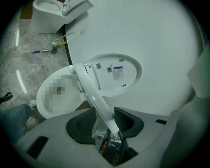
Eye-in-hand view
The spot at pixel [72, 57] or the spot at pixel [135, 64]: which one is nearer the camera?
The spot at pixel [135, 64]
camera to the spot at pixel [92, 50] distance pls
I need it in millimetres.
About 519 mm
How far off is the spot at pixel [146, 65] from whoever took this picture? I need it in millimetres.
About 400 mm
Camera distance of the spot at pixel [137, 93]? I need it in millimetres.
About 574 mm
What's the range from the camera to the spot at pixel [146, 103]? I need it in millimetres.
About 594 mm
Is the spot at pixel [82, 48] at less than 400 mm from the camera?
No
